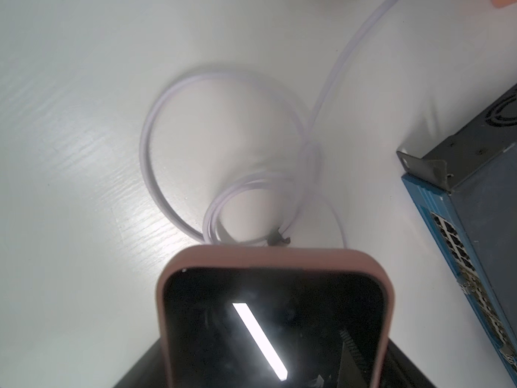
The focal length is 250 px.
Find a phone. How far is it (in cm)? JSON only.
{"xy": [275, 319], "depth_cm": 7.9}
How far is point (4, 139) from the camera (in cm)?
15.0
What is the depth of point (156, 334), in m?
0.216
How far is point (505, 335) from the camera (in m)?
0.238
